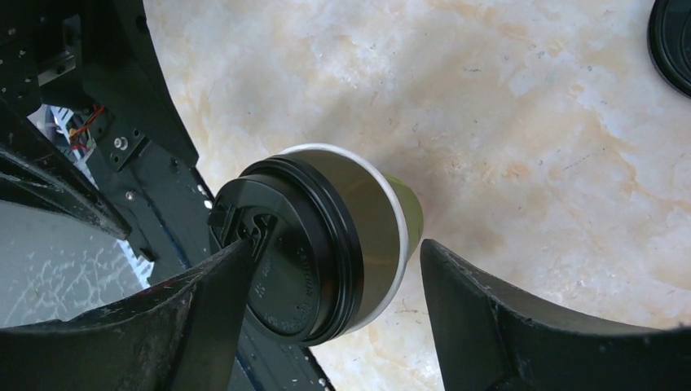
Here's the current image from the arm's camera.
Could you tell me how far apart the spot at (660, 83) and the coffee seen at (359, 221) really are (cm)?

The distance separating the spot at (660, 83) and the coffee seen at (359, 221) is roughly 19.2 cm.

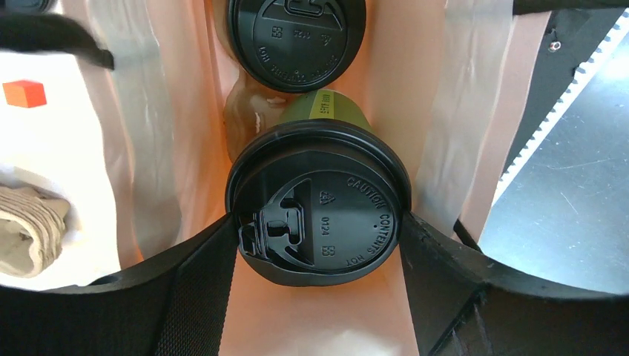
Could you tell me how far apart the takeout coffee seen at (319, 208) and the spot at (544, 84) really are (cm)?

The distance separating the takeout coffee seen at (319, 208) and the spot at (544, 84) is roughly 31.2 cm.

